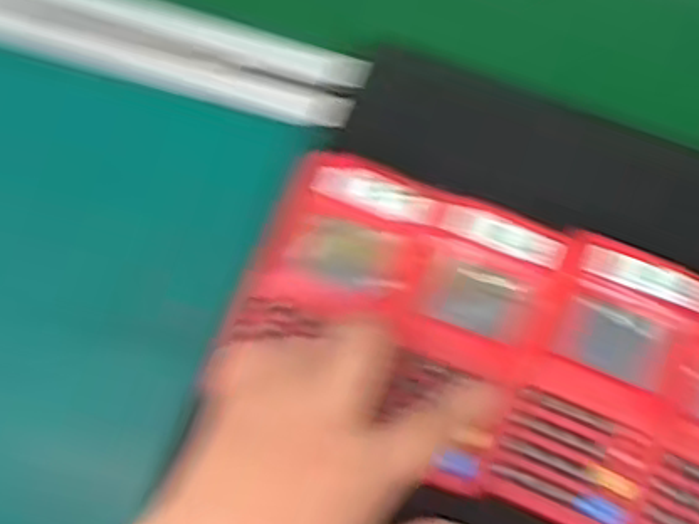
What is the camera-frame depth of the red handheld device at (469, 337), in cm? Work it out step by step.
Edges: (529, 220), (436, 485)
True span across the view ≈ 12.2 cm
Apparent span = √((529 - 436)² + (485 - 220)²) = 281 px
Focal length ≈ 940 px
Depth = focal length × true span / apparent span = 940 × 12.2 / 281 = 40.8 cm
